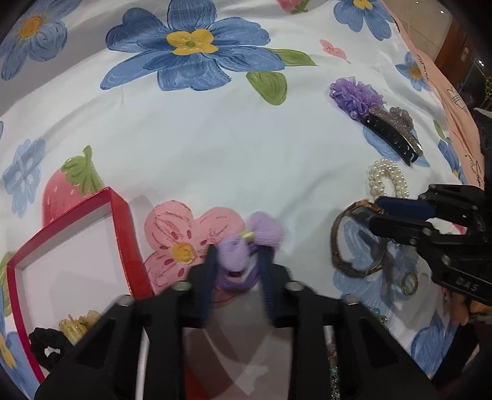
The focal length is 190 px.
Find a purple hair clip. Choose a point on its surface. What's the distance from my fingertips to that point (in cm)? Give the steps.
Where the fingertips would meet: pixel (236, 251), depth ~ 13.1 cm
Purple hair clip: pixel (263, 231), depth ~ 12.3 cm
Ahead = object depth - fingertip depth = 12.3 - 13.1 = -0.8 cm
Right of the fingertips ~ 1.8 cm
Down from the fingertips ~ -1.6 cm
Distance = sqrt(ahead**2 + right**2 + down**2) = sqrt((-0.8)**2 + 1.8**2 + (-1.6)**2) = 2.5 cm
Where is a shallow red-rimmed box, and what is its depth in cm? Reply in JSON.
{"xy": [79, 221], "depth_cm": 11.5}
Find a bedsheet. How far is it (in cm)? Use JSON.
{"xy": [202, 109], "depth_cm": 16.3}
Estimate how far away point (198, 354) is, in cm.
9.4
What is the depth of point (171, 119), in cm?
15.7
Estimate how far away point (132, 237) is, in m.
0.12
